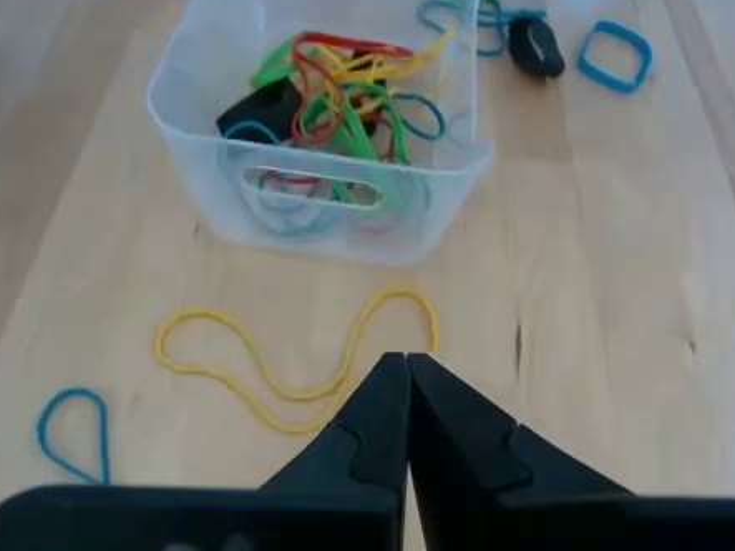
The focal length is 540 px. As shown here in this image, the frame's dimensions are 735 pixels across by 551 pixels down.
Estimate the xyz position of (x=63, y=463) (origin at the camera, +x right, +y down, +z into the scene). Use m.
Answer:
(-0.124, 0.077, 0.210)

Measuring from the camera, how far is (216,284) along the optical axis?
260mm

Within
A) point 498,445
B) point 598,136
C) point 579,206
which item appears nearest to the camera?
point 498,445

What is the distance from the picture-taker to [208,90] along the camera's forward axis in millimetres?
289

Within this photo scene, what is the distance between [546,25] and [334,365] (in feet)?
0.898

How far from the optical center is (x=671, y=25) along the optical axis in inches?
16.27

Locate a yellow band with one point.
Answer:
[261, 360]

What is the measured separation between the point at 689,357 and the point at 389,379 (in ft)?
0.775

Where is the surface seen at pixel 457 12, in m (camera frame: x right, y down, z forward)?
(0.064, -0.190, 0.394)

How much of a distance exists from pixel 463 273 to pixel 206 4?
194mm

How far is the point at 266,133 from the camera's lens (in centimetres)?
28.5

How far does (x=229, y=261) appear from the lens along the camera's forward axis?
0.268 meters

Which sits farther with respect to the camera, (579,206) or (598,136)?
(598,136)

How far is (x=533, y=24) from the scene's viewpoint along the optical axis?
364 mm

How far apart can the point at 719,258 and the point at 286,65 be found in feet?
0.882

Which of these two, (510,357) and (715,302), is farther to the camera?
(715,302)

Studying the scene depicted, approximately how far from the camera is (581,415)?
9.72 inches

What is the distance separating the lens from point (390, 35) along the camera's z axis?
372mm
